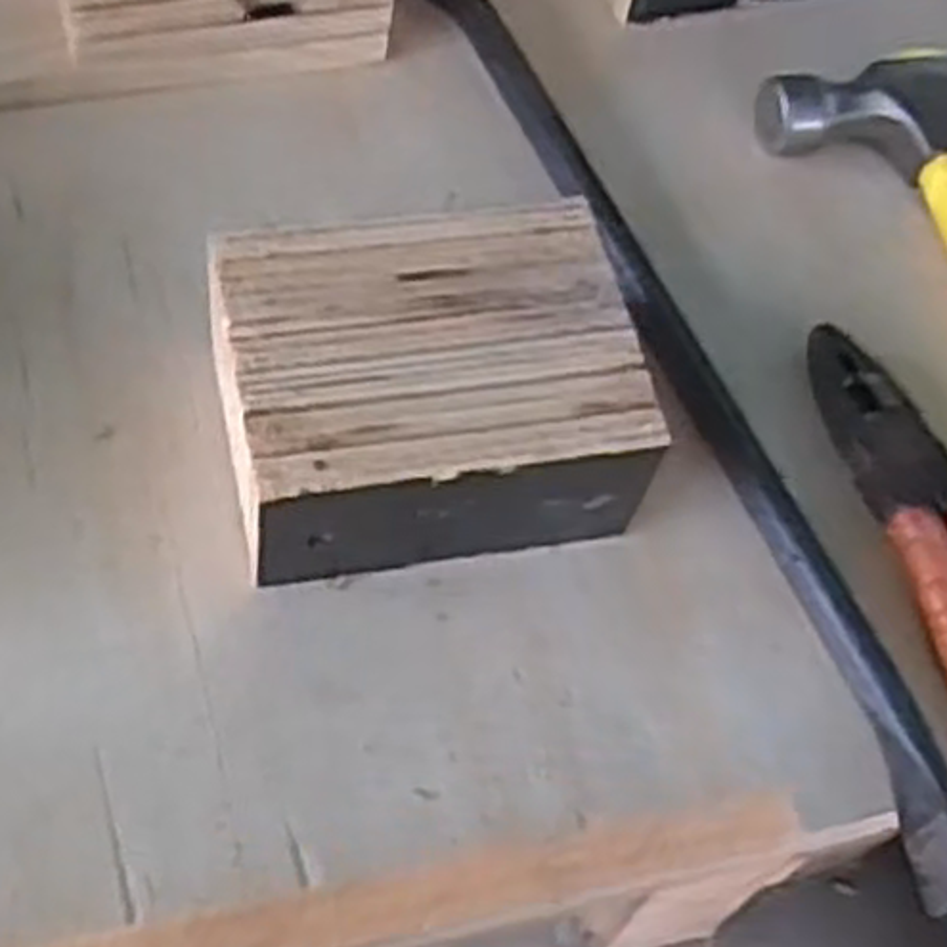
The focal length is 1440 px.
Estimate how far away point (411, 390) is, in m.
0.416
